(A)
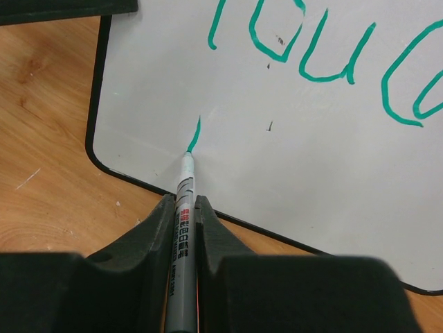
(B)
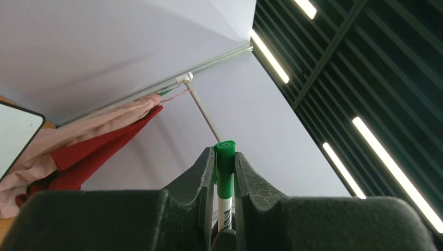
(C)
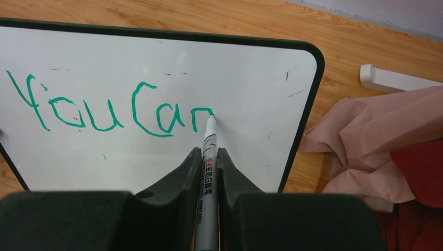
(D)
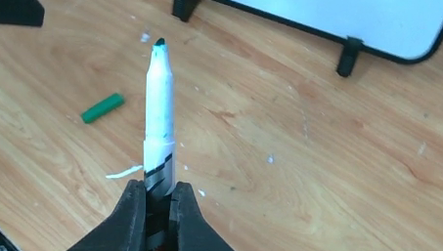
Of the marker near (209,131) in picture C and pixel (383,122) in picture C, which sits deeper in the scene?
Pixel (383,122) in picture C sits farther back.

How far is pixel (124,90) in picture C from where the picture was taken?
The camera is 180mm from pixel (124,90) in picture C.

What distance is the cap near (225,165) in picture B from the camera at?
Looks like 138mm.

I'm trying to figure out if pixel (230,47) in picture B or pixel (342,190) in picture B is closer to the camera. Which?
Going with pixel (342,190) in picture B.

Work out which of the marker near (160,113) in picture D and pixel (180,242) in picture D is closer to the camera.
Should be pixel (180,242) in picture D.

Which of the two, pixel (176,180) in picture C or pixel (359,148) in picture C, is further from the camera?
The farther one is pixel (359,148) in picture C.

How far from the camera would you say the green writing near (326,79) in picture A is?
Looks like 159mm.

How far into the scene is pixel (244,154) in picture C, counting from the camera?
About 210mm.

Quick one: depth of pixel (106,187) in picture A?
231mm, roughly.

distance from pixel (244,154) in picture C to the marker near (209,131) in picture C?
56mm or so.

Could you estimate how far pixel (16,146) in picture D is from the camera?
Roughly 382mm from the viewpoint.

